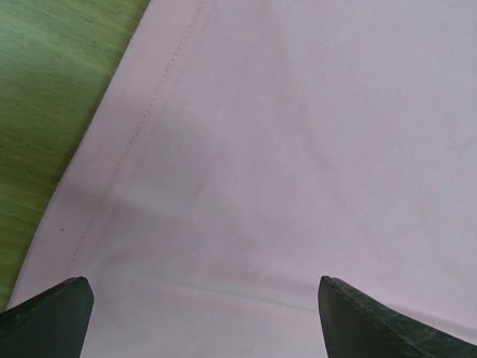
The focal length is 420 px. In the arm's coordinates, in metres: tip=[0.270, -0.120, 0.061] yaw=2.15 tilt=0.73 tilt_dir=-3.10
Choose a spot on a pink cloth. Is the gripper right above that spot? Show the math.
Pink cloth: pixel (358, 128)
Where the gripper would land: (162, 248)
Gap right in the picture ≈ 0.106 m
Gap up in the picture ≈ 0.051 m
Picture right, in the arm's axes = (cos(yaw), sin(yaw)) = (cos(2.15), sin(2.15)) = (-0.547, 0.837)
Picture up, in the arm's axes = (-sin(yaw), cos(yaw)) = (-0.837, -0.547)
Move = gap right × picture right + gap up × picture up = 0.106 × (-0.547, 0.837) + 0.051 × (-0.837, -0.547) = (-0.101, 0.061) m
Goal = tip + move = (0.270, -0.120) + (-0.101, 0.061) = (0.169, -0.059) m
Length of the move = √((-0.101)² + 0.061²) = 0.118 m
Lined up (within 0.02 m)? 0.118 ≥ 0.02, so no
